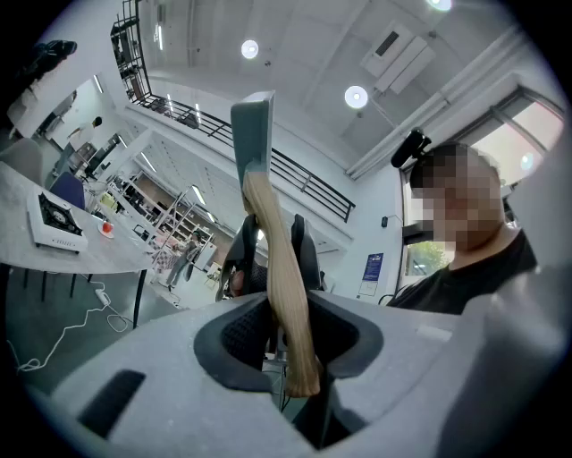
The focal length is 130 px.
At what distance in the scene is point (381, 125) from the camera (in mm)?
2552

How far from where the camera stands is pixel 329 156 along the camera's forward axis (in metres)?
3.717

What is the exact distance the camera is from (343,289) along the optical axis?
2125 millimetres

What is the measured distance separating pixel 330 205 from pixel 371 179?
1390 mm

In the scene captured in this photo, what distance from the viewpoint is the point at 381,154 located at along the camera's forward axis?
2578mm

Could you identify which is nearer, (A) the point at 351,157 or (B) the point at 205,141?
(B) the point at 205,141

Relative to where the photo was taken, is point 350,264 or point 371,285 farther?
point 350,264

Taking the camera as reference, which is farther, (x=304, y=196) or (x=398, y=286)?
(x=304, y=196)

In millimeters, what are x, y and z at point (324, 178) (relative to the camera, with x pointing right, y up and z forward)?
(1009, 1278, 3322)

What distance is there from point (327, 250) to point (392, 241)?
5.716 ft

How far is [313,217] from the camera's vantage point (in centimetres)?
258.8

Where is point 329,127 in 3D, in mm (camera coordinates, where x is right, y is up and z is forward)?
(1237, 2863, 3244)

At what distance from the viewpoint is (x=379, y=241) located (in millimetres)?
1969

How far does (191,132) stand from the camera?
2.117 metres

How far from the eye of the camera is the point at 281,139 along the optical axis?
3.317 m

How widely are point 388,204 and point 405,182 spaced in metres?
0.969

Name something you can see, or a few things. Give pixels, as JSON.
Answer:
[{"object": "portable stove", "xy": [56, 221]}, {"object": "pan", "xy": [253, 126]}, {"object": "handle", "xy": [281, 285]}, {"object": "grey table", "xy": [54, 259]}]

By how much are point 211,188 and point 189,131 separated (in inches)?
72.71
